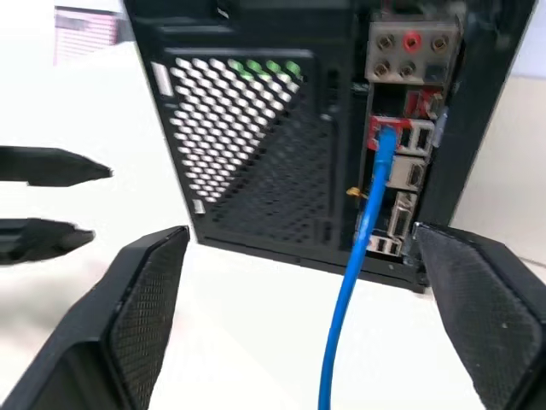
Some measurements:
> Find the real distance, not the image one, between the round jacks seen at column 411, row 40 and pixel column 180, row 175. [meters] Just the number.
0.171
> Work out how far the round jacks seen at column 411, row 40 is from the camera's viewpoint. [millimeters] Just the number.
144
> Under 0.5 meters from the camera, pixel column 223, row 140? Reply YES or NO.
YES.
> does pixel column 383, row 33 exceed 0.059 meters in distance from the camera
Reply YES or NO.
YES.
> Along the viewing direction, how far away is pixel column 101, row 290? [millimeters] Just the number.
66
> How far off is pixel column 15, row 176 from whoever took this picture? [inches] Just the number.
8.3
